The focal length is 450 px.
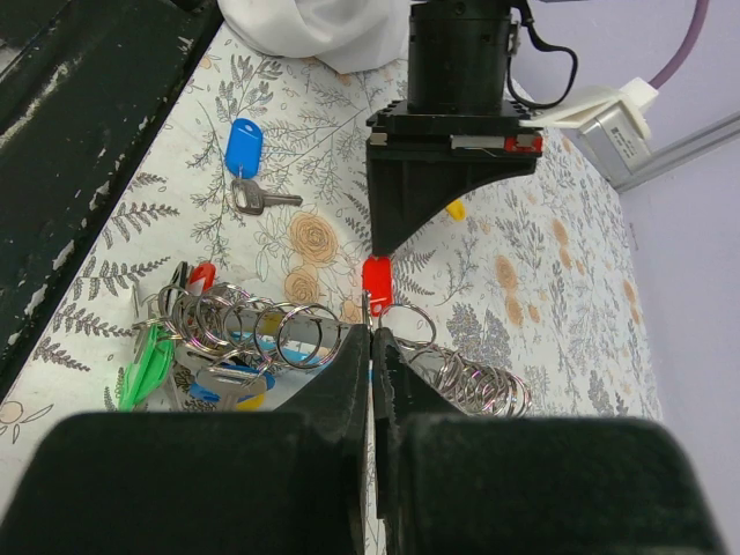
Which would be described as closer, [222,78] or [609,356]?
[222,78]

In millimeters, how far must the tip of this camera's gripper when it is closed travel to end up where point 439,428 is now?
116

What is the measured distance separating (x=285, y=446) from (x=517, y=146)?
0.239m

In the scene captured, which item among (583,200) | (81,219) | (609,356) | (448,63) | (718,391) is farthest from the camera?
(583,200)

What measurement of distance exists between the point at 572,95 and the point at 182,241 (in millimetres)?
235

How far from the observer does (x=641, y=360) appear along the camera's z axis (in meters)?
0.639

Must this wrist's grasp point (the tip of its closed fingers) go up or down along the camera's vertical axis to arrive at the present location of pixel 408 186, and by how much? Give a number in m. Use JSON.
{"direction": "up", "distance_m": 0.078}

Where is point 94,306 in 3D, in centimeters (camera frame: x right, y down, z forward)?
(-12.9, 1.1, 20.7)

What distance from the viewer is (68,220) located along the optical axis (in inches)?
8.32

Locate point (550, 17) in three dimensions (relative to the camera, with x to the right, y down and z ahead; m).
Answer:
(0.252, -0.378, 0.638)

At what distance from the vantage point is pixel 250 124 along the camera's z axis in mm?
303

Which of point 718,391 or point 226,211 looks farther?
point 718,391

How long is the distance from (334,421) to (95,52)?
0.273m

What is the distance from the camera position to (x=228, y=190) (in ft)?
0.906

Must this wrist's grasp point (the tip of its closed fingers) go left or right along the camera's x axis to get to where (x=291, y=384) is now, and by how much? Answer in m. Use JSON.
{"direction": "left", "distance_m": 0.047}

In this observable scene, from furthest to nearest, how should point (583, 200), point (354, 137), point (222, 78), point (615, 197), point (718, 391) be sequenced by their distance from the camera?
point (615, 197), point (583, 200), point (718, 391), point (354, 137), point (222, 78)

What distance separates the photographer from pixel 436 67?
0.239 metres

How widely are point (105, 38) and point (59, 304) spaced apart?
0.522ft

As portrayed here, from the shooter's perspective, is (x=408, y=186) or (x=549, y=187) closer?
(x=408, y=186)

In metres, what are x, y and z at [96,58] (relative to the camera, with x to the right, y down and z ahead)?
(-0.153, -0.124, 0.247)

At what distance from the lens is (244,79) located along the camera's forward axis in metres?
0.316

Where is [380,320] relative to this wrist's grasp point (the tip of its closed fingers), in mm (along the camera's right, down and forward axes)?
(6, 9, 176)

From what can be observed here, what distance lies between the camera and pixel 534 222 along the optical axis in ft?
1.817

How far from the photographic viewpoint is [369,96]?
41.0 centimetres

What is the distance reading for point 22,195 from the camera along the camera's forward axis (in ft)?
0.663

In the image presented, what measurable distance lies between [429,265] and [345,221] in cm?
8.9

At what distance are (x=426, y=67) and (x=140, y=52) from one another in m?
0.170
